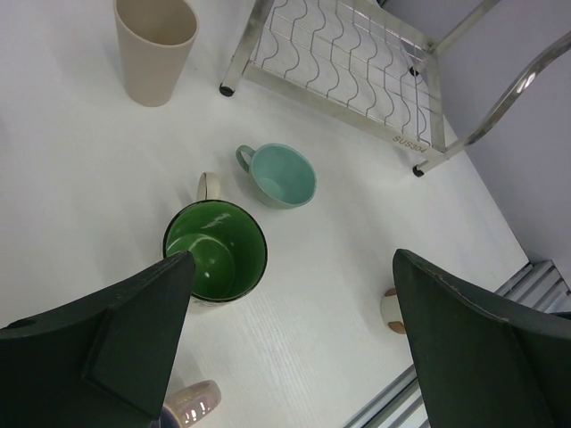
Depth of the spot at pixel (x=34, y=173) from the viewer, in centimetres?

~38.6 centimetres.

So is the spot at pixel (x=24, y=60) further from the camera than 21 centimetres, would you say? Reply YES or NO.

YES.

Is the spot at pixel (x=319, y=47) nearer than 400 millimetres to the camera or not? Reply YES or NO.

NO.

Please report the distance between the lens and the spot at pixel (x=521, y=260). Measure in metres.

~0.709 metres.

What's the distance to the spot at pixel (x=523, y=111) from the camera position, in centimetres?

~69.7 centimetres.

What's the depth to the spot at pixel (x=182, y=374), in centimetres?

~38.1 centimetres.

